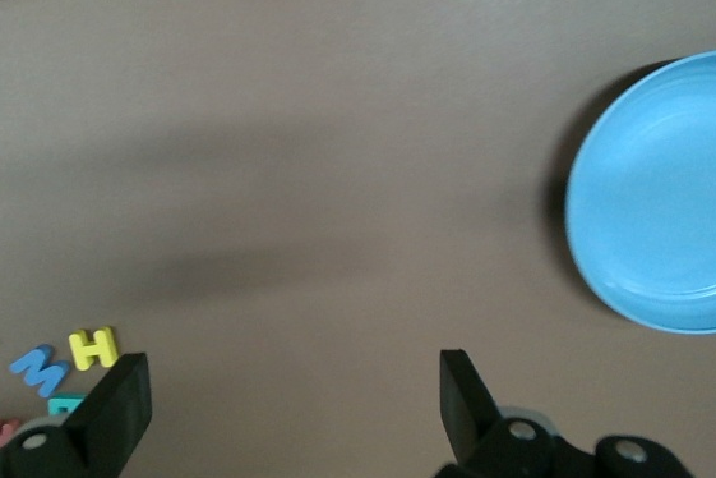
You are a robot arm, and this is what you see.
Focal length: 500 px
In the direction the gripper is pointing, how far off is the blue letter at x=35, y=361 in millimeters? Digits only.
215
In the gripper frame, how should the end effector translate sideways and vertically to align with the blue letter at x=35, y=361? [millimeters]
left by 220, down by 110
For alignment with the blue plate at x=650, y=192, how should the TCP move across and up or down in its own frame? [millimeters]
right by 243, up by 28
